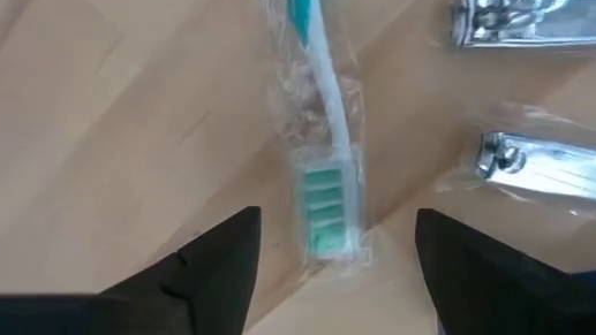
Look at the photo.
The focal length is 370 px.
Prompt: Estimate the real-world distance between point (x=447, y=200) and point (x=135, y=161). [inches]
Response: 3.8 in.

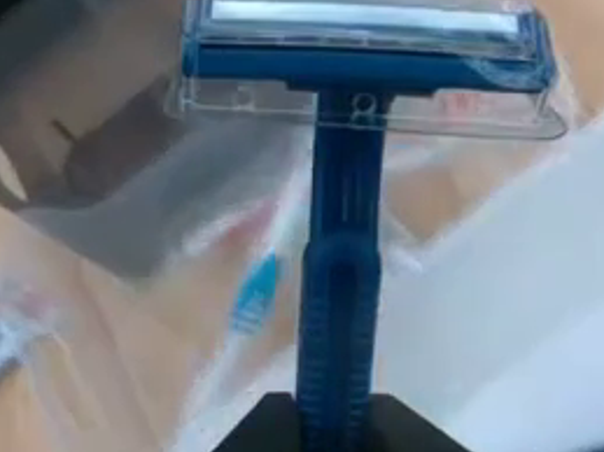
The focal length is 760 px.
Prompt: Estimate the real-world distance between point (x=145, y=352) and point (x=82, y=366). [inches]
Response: 1.4 in.

